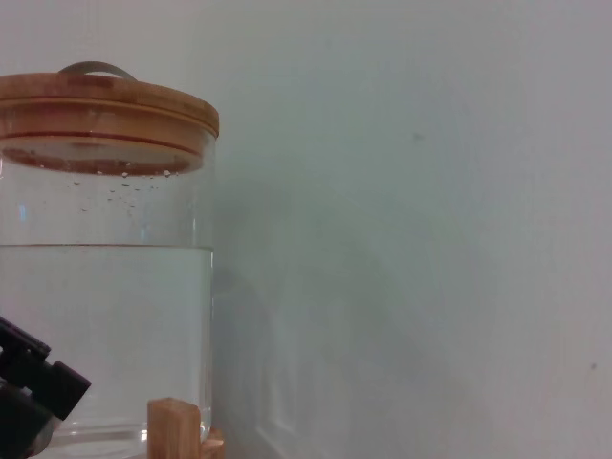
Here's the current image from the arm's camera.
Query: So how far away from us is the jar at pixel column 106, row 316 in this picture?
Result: 333 mm
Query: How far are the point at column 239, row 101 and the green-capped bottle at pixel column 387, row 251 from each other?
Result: not visible
